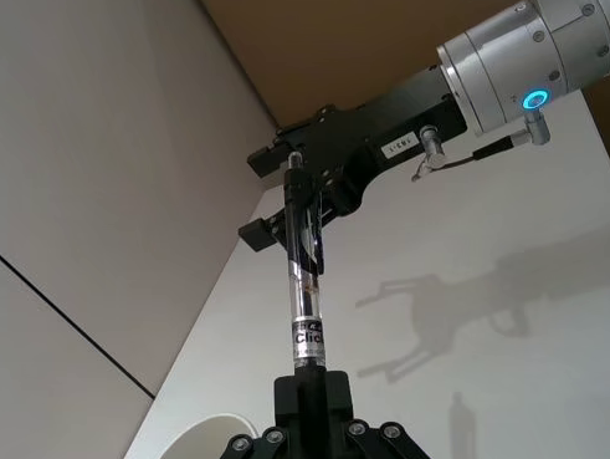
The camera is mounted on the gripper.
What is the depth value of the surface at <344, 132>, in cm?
30.6 cm
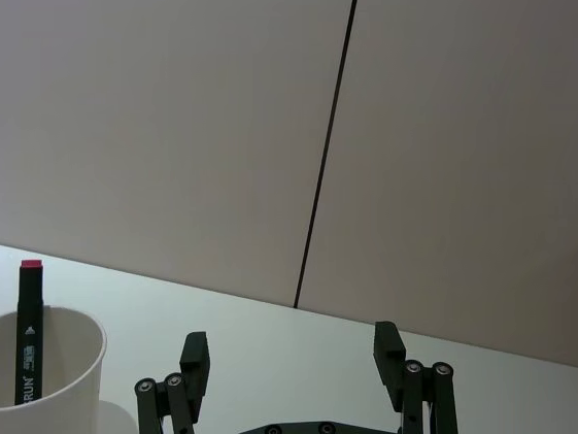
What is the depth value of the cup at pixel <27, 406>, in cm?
21.0 cm
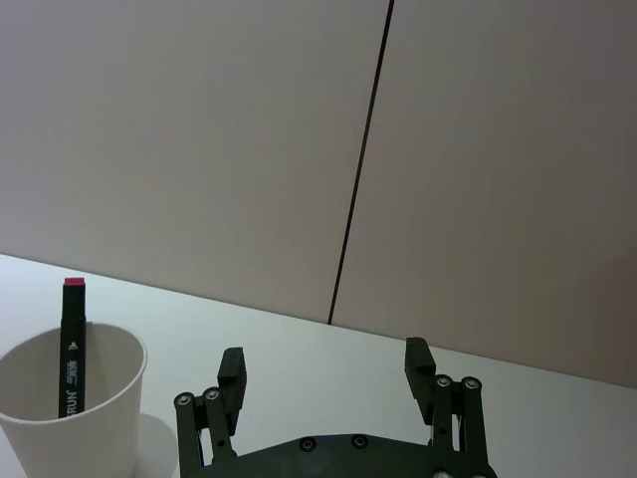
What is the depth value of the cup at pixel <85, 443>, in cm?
22.8 cm
